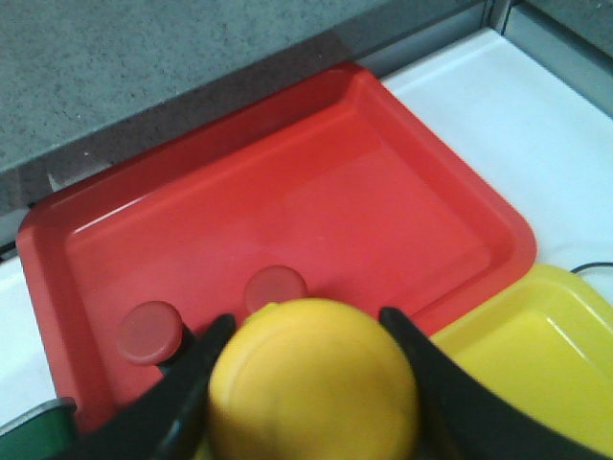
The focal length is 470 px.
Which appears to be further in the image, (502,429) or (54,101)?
(54,101)

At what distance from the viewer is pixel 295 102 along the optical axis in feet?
1.384

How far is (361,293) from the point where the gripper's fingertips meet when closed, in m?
0.237

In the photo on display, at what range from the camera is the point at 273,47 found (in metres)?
0.371

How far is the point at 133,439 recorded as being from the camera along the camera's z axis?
67 mm

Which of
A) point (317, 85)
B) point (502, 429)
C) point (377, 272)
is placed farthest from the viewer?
point (317, 85)

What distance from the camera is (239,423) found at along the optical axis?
79 millimetres

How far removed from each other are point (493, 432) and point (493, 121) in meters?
0.404

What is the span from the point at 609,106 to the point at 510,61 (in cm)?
9.9

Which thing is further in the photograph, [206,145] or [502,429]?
[206,145]

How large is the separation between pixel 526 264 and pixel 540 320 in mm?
42

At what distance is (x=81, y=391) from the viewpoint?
1.007 feet

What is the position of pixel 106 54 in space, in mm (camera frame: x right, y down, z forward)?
(-159, -133, 385)

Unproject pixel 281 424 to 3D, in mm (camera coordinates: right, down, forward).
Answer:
(-4, 34, 80)

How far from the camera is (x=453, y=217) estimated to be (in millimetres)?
373

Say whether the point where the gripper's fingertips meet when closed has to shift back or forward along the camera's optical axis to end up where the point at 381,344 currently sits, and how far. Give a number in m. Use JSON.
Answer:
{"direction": "back", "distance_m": 0.030}

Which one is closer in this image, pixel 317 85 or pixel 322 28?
pixel 322 28

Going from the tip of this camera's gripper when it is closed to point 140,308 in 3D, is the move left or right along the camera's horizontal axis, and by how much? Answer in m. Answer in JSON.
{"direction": "left", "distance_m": 0.100}

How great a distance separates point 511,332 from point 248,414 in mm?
290

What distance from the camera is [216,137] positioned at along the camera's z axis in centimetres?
40.9

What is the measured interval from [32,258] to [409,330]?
1.163 ft

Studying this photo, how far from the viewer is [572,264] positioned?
0.344 m

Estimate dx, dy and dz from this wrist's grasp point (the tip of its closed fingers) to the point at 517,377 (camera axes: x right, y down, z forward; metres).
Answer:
(0.136, 0.070, 0.192)

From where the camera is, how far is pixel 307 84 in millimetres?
413

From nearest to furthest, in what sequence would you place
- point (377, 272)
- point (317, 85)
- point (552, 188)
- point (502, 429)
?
1. point (502, 429)
2. point (377, 272)
3. point (552, 188)
4. point (317, 85)

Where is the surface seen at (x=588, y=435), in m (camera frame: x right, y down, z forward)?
(0.172, 0.131, 0.287)
